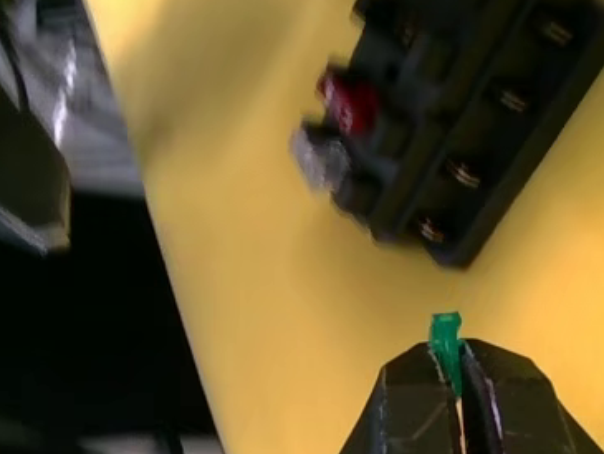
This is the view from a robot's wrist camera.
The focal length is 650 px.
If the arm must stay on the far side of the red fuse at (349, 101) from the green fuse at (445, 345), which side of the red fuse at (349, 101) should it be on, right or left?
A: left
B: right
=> A
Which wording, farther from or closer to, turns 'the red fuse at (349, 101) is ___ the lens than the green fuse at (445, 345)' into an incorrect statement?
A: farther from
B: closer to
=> B
